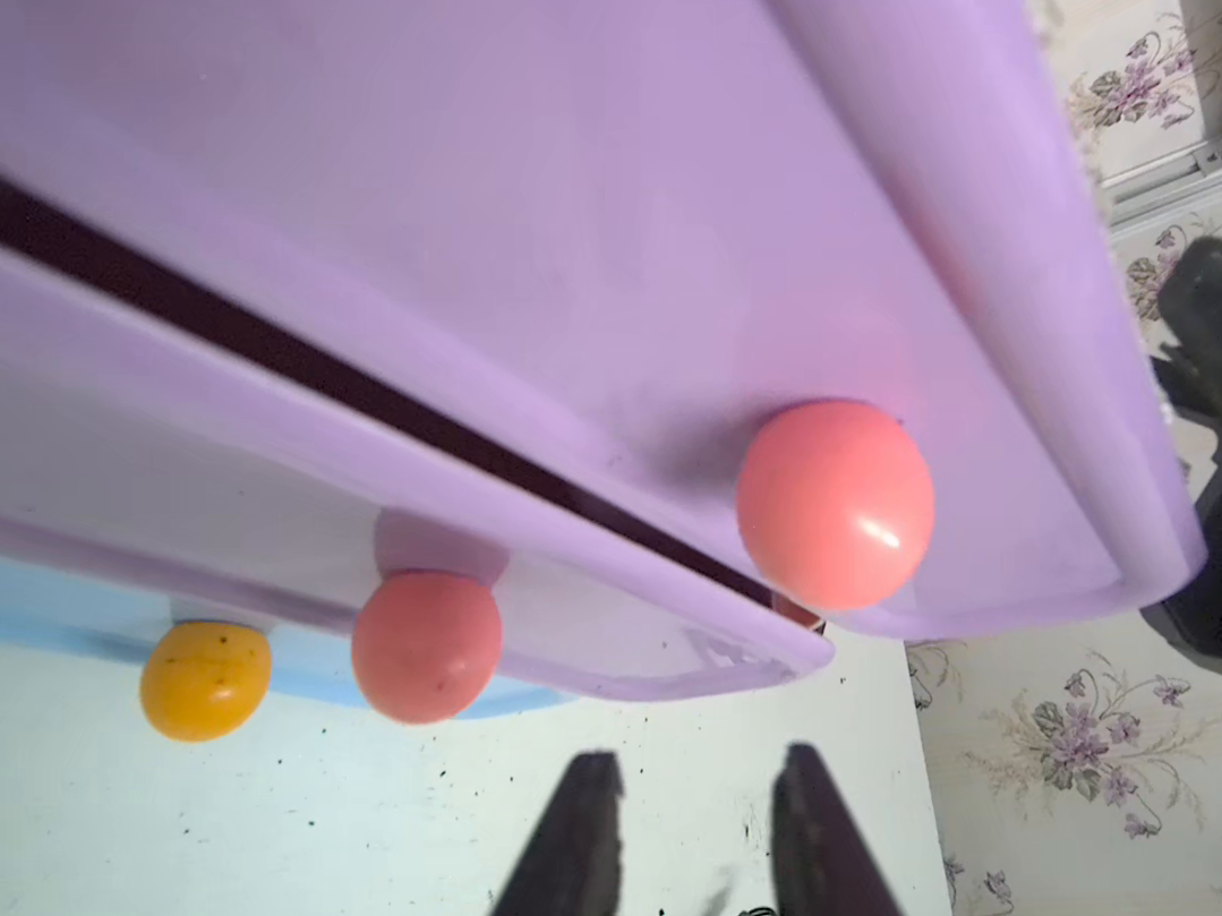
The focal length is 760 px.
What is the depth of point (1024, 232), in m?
0.064
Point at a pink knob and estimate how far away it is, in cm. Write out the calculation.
Position in the image: (838, 522)
Edges: (835, 401), (835, 610)
Size in the image = 610 - 401 = 209 px
True size: about 2.3 cm
Depth = focal length * true size / size in the image = 760 * 2.3 / 209 = 8.4 cm
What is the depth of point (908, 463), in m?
0.086
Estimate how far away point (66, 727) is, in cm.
17.4
